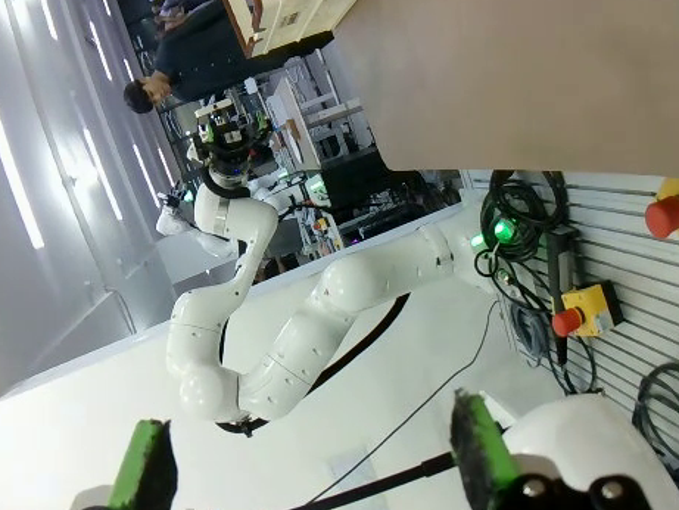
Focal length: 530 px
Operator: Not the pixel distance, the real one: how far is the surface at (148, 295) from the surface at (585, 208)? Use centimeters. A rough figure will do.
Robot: 515
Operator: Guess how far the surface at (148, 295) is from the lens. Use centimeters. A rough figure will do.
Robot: 530
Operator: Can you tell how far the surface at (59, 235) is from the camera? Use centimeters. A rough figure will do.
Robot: 361
